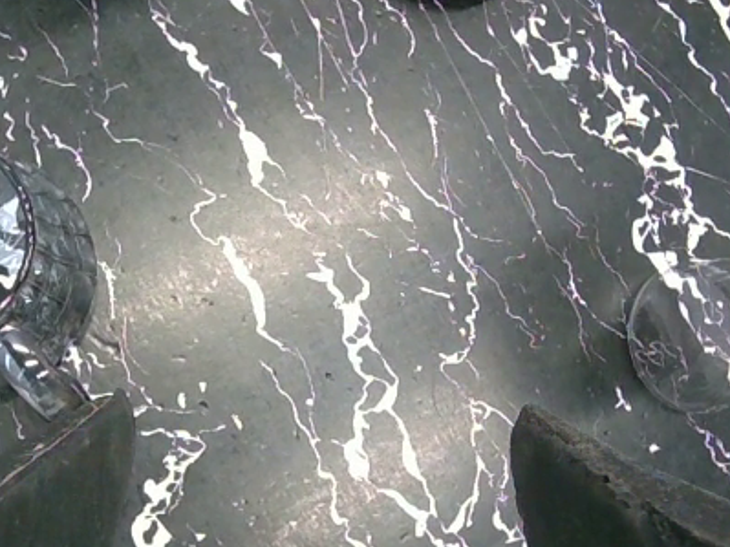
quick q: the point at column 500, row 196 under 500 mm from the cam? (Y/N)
Y

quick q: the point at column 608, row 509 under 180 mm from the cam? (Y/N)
Y

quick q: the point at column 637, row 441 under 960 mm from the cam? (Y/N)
Y

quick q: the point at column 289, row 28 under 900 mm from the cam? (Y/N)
Y

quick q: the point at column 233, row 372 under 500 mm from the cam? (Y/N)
Y

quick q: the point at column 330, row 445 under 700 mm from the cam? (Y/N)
Y

